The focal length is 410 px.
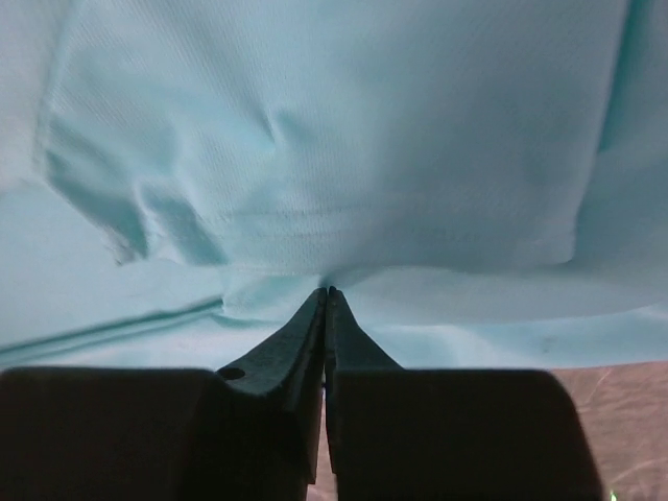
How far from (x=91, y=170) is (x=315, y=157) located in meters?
0.075

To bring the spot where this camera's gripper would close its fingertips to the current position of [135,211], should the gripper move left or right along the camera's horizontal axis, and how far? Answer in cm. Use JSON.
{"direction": "left", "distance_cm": 6.9}

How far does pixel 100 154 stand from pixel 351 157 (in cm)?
8.0

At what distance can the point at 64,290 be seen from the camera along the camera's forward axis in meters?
0.190

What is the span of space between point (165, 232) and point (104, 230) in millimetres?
21

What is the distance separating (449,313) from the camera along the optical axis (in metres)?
0.166

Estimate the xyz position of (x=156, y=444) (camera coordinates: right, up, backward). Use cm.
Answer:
(-1.4, -1.5, -3.1)

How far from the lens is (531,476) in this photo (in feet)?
0.095

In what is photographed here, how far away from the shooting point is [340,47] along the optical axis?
0.103 m

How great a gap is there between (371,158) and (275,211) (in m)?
0.037

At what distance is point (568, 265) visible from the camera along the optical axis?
143mm

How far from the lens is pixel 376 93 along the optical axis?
110mm

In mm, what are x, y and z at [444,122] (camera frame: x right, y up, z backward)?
(28, 35, -114)

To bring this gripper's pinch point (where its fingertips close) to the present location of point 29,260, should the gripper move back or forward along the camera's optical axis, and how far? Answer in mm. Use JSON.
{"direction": "forward", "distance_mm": 28}

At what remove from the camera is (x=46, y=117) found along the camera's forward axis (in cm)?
12.1

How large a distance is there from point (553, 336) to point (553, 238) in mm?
62

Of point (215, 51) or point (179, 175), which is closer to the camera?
point (215, 51)

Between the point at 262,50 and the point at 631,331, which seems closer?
the point at 262,50

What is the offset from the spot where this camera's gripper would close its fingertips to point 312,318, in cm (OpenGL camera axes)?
(-0.3, -0.1, 3.6)

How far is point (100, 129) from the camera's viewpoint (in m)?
0.124

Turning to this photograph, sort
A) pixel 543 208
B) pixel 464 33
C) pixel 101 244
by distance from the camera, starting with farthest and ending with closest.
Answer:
pixel 101 244, pixel 543 208, pixel 464 33

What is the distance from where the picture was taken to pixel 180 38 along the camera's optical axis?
10.5 cm

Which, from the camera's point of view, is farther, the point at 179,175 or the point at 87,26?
the point at 179,175

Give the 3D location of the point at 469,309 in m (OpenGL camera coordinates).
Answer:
(0.051, -0.024, -0.164)

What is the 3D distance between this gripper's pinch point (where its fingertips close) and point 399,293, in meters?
0.030

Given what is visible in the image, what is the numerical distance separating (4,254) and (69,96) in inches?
4.00

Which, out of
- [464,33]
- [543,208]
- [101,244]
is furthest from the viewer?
[101,244]
